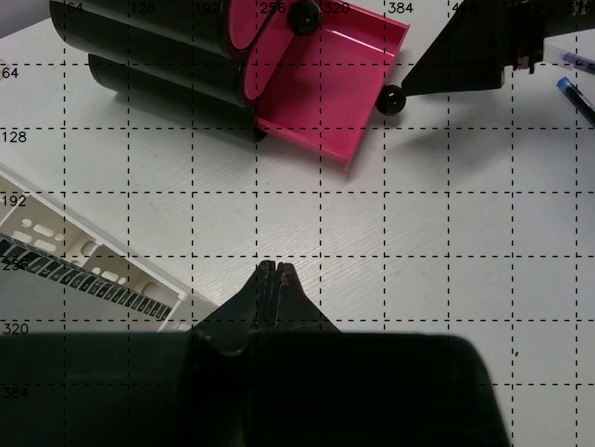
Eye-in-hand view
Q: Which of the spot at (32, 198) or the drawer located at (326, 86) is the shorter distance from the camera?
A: The spot at (32, 198)
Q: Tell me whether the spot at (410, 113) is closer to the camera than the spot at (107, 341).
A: No
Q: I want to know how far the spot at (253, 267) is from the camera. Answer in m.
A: 0.360 m
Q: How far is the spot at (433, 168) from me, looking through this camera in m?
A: 0.384 m
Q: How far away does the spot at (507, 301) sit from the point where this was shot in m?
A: 0.339 m
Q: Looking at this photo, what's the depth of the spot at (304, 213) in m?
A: 0.375 m
